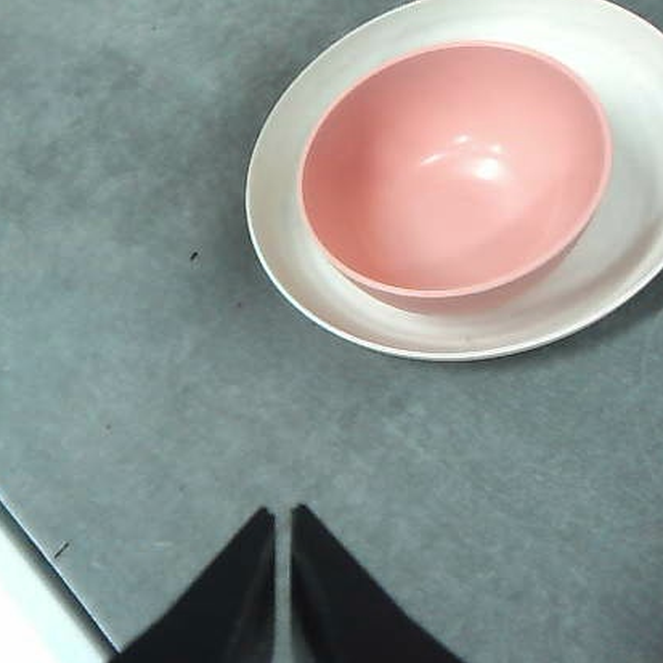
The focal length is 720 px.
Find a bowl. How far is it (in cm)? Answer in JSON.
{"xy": [453, 170], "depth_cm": 34.9}
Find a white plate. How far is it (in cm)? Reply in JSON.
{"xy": [654, 95], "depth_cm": 32.0}
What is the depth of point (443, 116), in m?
0.342
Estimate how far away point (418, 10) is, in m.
0.377
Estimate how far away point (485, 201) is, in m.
0.339
